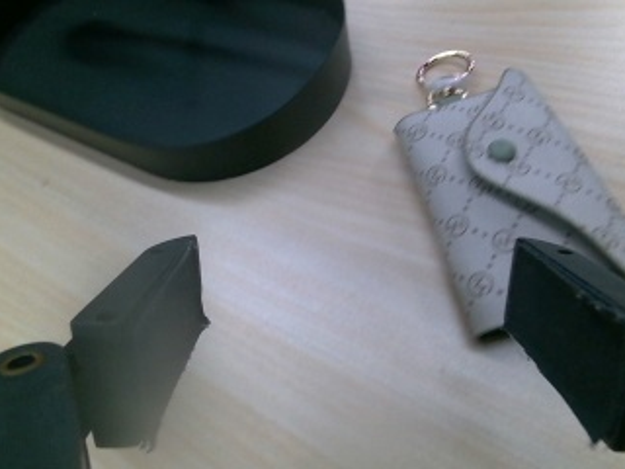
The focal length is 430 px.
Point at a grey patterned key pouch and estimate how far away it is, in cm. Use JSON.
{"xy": [506, 206], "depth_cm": 15.8}
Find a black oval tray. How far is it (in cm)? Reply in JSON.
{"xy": [196, 147], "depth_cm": 19.7}
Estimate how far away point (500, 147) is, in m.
0.164
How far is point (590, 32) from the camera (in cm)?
21.9
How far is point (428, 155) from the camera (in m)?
0.179
